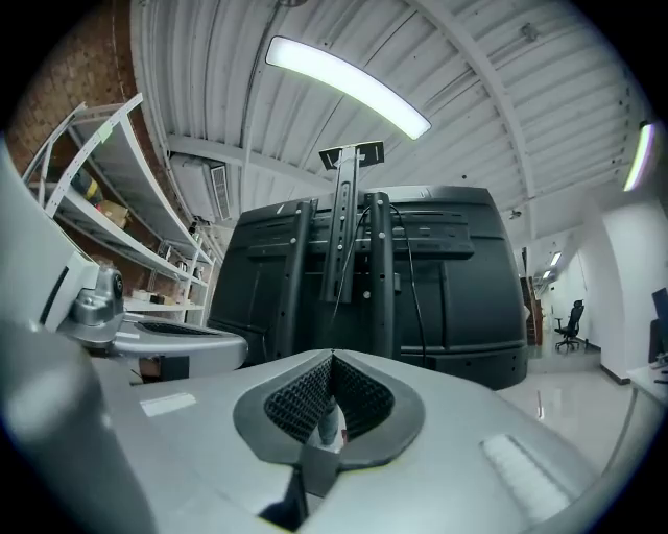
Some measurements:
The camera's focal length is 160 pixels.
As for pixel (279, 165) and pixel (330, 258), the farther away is pixel (279, 165).
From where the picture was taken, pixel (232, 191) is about 2.1 m away.
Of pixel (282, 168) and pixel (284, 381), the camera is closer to pixel (284, 381).
